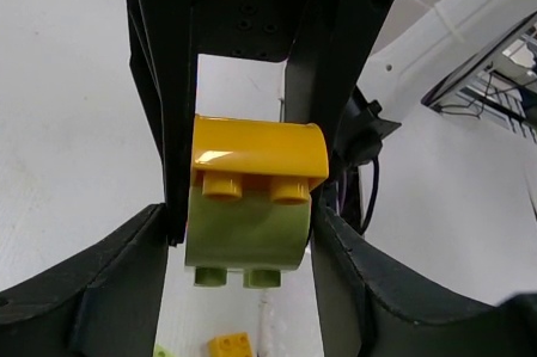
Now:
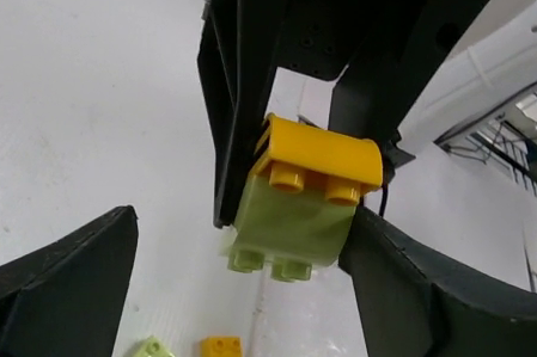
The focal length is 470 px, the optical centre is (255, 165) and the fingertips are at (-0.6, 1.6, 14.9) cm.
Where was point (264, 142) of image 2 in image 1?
[191, 151]
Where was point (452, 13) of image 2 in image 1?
out of view
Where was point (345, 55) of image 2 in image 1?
[290, 30]
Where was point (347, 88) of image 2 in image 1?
[295, 68]
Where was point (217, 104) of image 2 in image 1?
[153, 108]
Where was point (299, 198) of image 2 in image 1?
[243, 204]
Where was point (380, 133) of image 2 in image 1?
[328, 113]
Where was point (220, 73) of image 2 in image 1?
[149, 75]
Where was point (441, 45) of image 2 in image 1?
[378, 3]
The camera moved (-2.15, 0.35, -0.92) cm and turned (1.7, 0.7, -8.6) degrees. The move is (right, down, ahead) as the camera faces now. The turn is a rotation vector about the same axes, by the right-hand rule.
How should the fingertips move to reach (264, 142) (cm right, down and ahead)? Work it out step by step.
Match in image 1: (191, 151)
Lens distortion: small
With the camera's turn undone = (191, 151) rotated by (-1.7, -0.7, 8.6) degrees = (187, 155)
Disparity in x = 187 - 264 = -77 px
Pixels from centre = 187 - 255 = -68 px
Depth = (focal length * move right - pixels from centre * move ahead) / disparity = (470 * (-2.15) - (-68) * (-0.92)) / (-77) = (-1010.5 - 62.56) / (-77) = -1073.06 / (-77) = 13.9 cm
Right of the camera = (x - centre x) * depth / focal length = (264 - 255) * 13.9 / 470 = 0.3 cm
Down from the camera = (y - centre y) * depth / focal length = (142 - 165) * 13.9 / 470 = -0.7 cm
From the fingertips = (right, down, depth) - fingertips = (0.3, -0.7, 13.9) - (-0.6, 1.6, 14.9) = (0.9, -2.3, -1.0) cm
Between the fingers? no
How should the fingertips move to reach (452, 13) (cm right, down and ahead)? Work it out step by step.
Match in image 1: out of view, so can't triangulate
Depth ≈ 13.7 cm
Right of the camera = (x - centre x) * depth / focal length = (452 - 255) * 13.7 / 470 = 5.7 cm
Down from the camera = (y - centre y) * depth / focal length = (13 - 165) * 13.7 / 470 = -4.4 cm
From the fingertips = (right, down, depth) - fingertips = (5.7, -4.4, 13.7) - (-0.6, 1.6, 14.9) = (6.3, -6.0, -1.2) cm
Between the fingers? no
